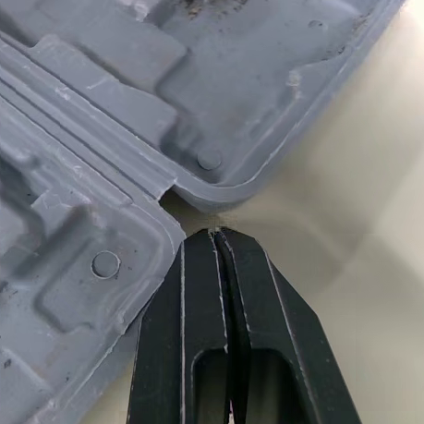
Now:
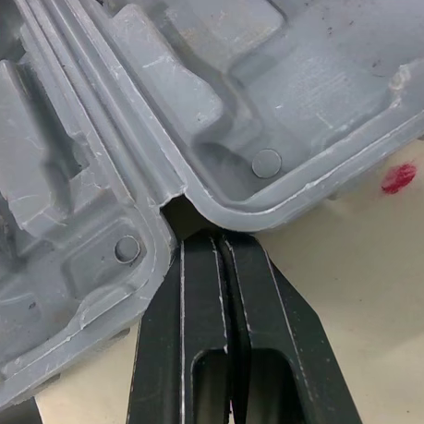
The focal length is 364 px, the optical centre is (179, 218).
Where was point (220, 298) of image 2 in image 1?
on the gripper
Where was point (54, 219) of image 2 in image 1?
moved
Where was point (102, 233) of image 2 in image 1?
moved
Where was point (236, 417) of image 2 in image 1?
on the gripper
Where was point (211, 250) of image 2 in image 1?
on the gripper
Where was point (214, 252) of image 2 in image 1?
on the gripper
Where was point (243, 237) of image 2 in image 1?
on the gripper
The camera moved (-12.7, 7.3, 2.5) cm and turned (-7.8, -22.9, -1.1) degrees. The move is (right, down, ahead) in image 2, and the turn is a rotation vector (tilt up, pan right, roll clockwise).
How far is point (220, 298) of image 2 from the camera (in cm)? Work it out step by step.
Match in image 1: it moves with the camera, so can't triangulate
Depth by eye ≈ 6.7 cm
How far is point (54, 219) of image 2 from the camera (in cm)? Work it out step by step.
Match in image 1: it moved, so can't triangulate
Depth by eye ≈ 10.4 cm
